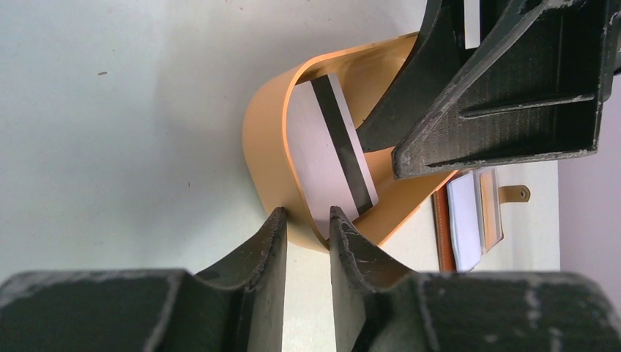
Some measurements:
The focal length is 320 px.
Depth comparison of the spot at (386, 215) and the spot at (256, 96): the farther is the spot at (386, 215).
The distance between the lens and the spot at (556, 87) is 5.2 inches.
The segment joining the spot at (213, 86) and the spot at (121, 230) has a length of 3.1 inches.
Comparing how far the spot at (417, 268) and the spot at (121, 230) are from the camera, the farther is the spot at (417, 268).
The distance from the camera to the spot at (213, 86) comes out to 6.1 inches.
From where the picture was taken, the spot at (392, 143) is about 7.8 inches away.
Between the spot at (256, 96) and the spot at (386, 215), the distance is 4.0 inches.
